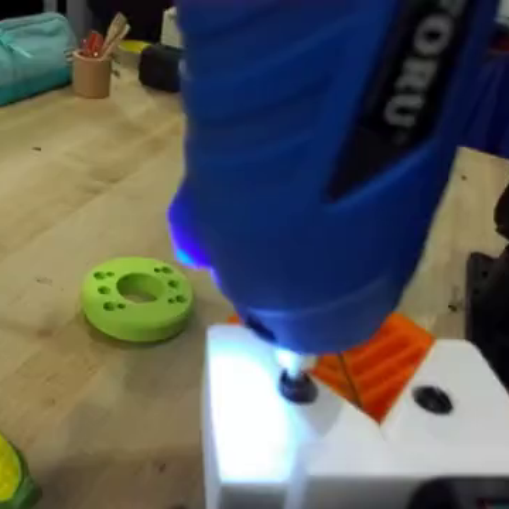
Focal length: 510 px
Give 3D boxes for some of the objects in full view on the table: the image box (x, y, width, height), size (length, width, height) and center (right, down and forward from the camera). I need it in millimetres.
green round disc: [82, 257, 112, 85], [84, 78, 21], [-91, 38, 395] mm

